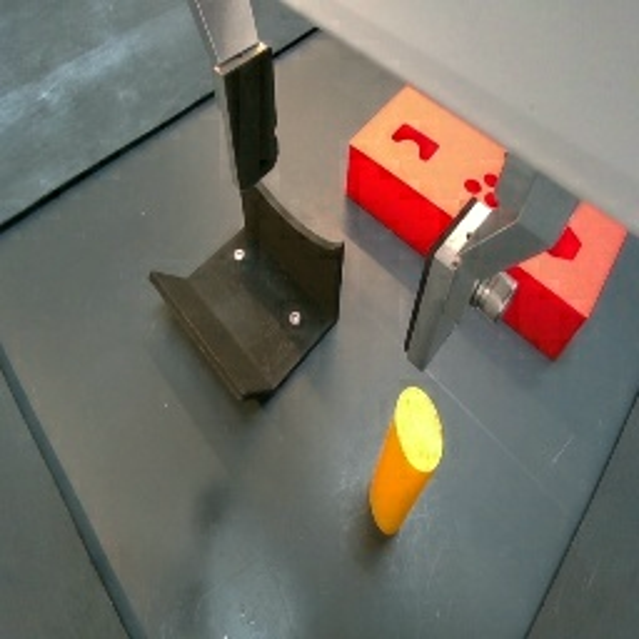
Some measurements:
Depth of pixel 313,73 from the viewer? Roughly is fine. about 51 centimetres
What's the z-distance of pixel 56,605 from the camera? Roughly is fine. about 22 centimetres
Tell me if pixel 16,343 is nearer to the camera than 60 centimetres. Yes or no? yes
